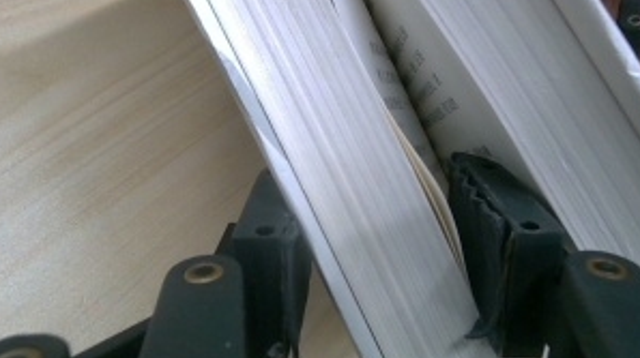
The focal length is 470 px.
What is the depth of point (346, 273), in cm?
8.2
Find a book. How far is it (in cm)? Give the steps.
Location: (531, 91)
Endpoints: (294, 212), (625, 50)
Size in pixels = √((625 - 294)² + (212 - 50)²) = 369 px
Real size ≈ 6.9 cm
Depth = focal length × real size / size in pixels = 470 × 6.9 / 369 = 8.8 cm
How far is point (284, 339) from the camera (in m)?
0.08
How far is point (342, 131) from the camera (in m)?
0.09
